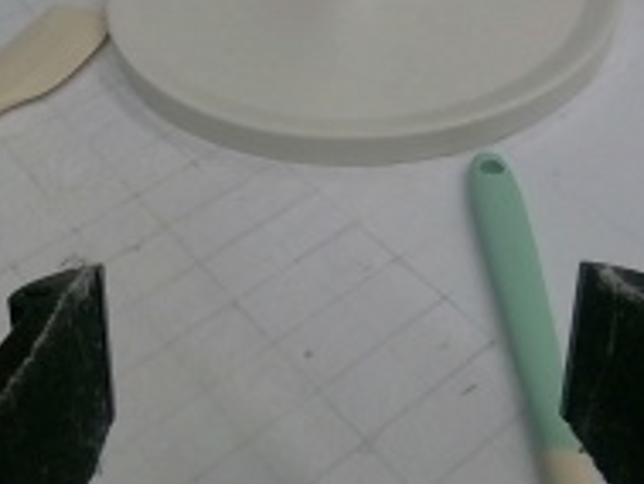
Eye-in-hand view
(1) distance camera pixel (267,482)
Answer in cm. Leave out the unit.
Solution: 18.0
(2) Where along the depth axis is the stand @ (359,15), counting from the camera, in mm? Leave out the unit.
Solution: 292
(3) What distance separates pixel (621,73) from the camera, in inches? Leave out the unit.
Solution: 11.0
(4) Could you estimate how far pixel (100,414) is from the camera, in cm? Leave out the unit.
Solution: 9.8
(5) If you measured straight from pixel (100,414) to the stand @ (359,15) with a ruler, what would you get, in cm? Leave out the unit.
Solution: 22.8
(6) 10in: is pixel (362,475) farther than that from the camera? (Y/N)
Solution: N
